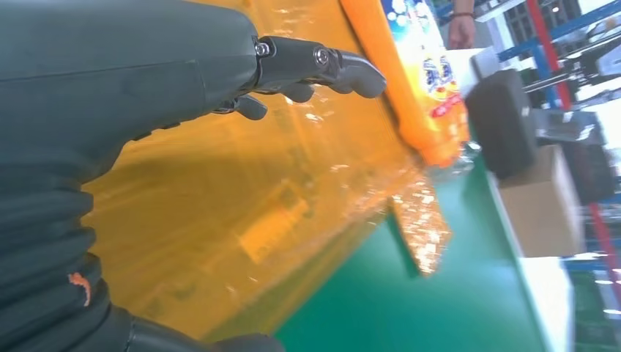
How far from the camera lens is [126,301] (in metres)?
0.174

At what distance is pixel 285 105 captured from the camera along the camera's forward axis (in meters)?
0.310

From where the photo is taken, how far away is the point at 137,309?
0.582 feet
